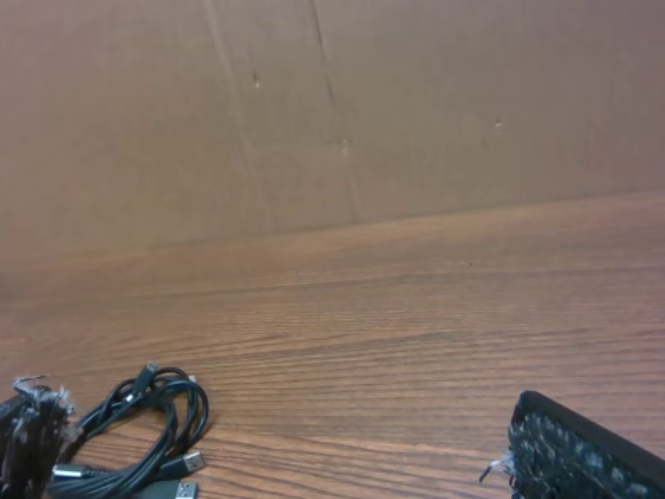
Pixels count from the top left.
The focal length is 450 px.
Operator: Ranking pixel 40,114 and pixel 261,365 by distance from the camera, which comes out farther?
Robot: Pixel 40,114
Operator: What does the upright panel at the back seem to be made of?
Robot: Brown cardboard
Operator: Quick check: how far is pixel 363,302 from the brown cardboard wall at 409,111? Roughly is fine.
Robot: 261 mm
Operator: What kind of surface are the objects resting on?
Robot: They are resting on a brown surface with a wood grain pattern.
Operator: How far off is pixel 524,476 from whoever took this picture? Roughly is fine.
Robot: 95 mm
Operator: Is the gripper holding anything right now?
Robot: No, the gripper is open with nothing between its fingers.
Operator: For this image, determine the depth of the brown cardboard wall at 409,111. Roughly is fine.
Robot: 575 mm
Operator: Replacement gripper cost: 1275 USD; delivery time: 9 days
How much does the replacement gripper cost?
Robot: 1275 USD
